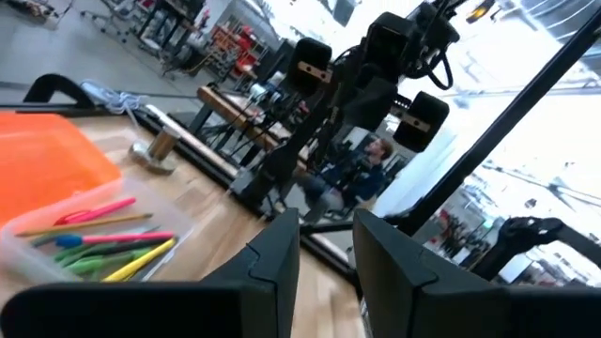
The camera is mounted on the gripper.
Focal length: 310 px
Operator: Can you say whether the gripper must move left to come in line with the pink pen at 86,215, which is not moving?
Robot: yes
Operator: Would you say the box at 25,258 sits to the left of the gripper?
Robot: yes
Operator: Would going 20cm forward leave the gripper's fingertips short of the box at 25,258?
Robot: no
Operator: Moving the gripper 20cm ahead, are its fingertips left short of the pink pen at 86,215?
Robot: yes
